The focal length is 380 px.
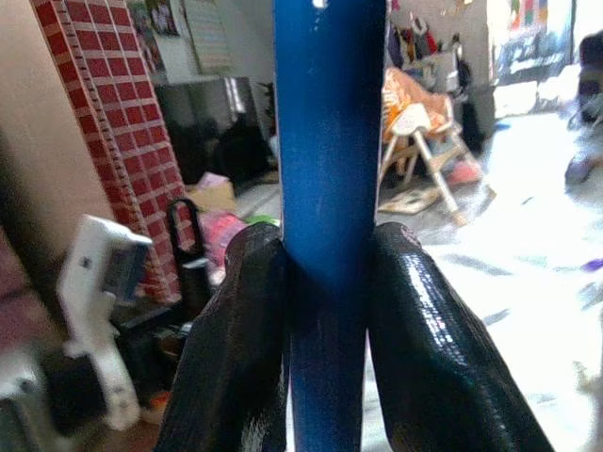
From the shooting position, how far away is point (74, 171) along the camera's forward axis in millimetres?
853

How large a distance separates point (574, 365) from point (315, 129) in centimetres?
129.7

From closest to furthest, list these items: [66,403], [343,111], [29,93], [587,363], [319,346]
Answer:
1. [343,111]
2. [319,346]
3. [66,403]
4. [29,93]
5. [587,363]

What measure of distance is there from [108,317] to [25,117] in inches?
34.25

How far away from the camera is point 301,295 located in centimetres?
8.5

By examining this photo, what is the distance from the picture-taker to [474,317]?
0.064m

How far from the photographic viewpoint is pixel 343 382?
9.8cm

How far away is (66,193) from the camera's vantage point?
89.3 centimetres

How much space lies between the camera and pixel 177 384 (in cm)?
6.0

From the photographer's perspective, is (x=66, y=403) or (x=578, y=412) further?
(x=578, y=412)

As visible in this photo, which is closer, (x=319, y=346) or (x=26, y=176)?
(x=319, y=346)

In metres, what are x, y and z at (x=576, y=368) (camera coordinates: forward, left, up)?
(1.038, -0.741, -0.400)

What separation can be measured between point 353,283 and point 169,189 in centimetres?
93.7

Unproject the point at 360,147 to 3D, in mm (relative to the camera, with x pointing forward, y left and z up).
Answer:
(72, -11, 14)

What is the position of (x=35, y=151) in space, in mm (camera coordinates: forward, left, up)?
(878, 616, 162)

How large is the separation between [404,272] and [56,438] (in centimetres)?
21.4

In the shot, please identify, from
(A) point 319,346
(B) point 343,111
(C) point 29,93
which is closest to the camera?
(B) point 343,111

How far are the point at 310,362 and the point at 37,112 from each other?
97.3 centimetres

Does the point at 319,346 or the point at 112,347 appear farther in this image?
the point at 112,347

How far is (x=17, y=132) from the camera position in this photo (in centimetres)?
87.8

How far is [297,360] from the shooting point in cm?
9.5

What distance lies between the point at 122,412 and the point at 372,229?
19.8 centimetres

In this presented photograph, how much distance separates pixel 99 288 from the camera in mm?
196
